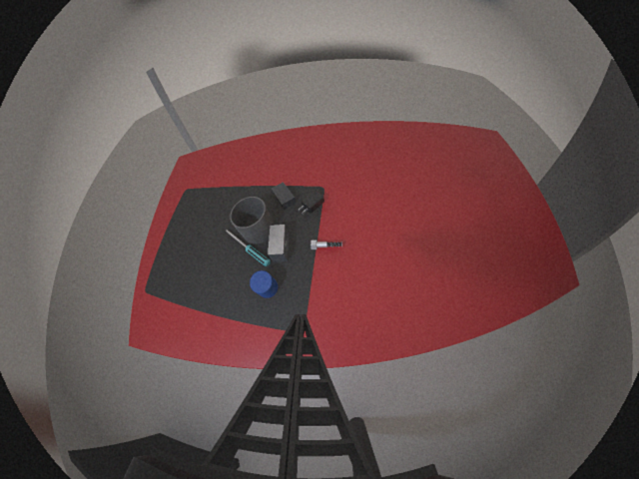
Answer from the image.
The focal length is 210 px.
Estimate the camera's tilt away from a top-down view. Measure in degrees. Approx. 28°.
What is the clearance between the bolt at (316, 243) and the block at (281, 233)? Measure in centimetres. Approx. 5.0 centimeters.
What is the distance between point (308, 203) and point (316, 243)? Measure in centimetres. Approx. 10.1 centimeters.
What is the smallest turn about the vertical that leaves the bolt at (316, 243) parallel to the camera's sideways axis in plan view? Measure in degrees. Approx. 1°.
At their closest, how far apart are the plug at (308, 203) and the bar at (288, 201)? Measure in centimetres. Approx. 2.0 centimeters.
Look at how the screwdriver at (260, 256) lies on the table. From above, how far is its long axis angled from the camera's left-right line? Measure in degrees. Approx. 36°.
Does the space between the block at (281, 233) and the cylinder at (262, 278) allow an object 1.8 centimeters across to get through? Yes.
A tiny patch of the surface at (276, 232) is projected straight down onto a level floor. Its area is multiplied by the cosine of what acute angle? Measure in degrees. Approx. 0°.
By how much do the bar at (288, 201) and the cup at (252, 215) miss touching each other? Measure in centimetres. Approx. 3.6 centimeters.
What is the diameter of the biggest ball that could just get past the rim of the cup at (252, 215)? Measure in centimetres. Approx. 7.5 centimeters.
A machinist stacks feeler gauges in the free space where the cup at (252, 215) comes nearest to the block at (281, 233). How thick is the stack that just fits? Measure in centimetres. Approx. 0.8 centimeters.
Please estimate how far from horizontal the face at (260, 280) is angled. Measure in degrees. Approx. 0°.
